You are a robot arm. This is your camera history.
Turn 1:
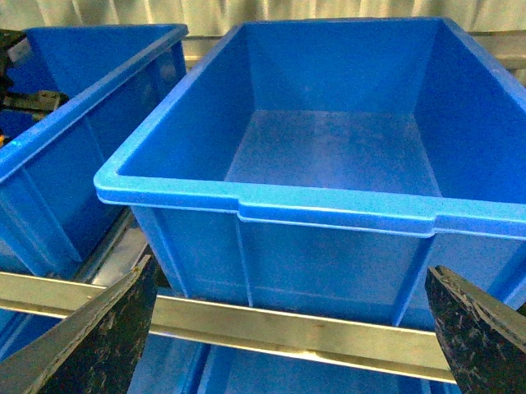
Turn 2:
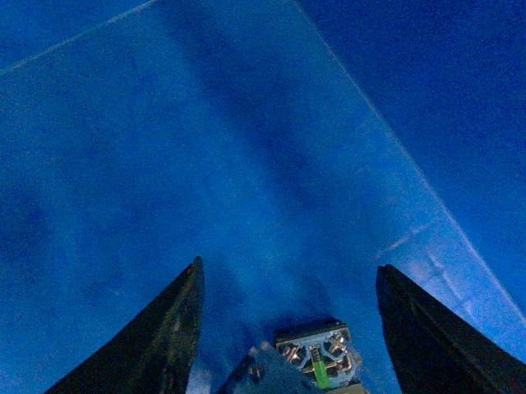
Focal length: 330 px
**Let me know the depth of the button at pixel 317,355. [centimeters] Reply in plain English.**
Estimated at 14.5 cm.

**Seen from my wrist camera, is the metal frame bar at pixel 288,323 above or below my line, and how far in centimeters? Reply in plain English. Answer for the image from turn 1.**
About 18.6 cm down.

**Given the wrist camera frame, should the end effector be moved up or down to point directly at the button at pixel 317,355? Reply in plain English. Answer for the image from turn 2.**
Camera frame says down.

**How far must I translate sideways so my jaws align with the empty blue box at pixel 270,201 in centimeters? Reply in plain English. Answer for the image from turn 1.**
Around 0.3 cm left.

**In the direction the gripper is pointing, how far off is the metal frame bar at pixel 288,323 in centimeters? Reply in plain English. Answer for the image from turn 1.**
Roughly 13.4 cm.

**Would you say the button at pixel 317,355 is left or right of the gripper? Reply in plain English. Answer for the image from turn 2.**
It's right for the button at pixel 317,355.

